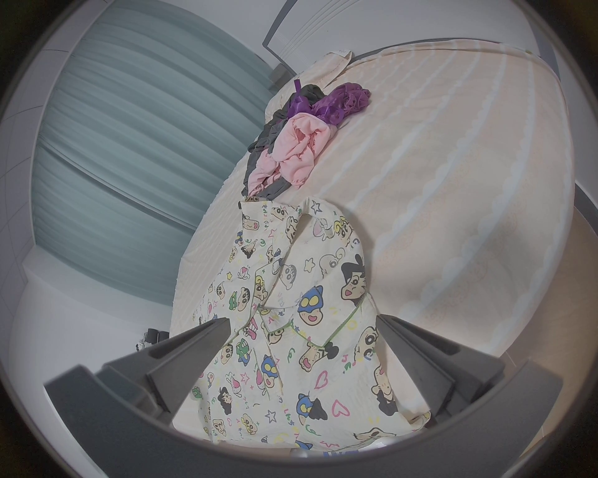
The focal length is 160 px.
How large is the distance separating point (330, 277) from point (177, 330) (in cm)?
99.6

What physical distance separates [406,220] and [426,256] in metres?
0.049

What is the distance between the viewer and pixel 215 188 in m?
1.460

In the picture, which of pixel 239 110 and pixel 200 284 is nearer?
pixel 200 284

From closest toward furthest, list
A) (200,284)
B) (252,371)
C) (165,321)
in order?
(252,371)
(200,284)
(165,321)

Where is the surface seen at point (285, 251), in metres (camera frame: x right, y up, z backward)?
(-0.023, -0.022, -0.284)

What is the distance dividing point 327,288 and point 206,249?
75.6cm

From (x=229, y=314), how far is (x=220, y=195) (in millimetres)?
946

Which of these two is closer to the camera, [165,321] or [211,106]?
[211,106]

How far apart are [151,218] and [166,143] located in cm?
77.3

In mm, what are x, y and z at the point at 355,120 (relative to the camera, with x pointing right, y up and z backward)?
(133, 274, -308)

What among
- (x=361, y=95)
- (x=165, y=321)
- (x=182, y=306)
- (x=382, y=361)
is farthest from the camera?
(x=165, y=321)

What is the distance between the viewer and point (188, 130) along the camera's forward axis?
3.493 feet

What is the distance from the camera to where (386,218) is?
0.185 metres

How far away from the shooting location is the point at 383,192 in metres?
0.202

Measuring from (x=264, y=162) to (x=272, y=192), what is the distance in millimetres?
96

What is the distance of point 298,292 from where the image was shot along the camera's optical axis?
24.0 centimetres

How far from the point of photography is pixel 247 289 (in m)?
0.330

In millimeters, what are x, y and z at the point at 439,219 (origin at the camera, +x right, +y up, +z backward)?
(152, 22, -139)

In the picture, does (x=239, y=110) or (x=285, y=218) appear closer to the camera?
(x=285, y=218)

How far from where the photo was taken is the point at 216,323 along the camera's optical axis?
0.079m

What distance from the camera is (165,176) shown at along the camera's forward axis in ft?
3.897

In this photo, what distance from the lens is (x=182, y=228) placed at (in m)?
1.518
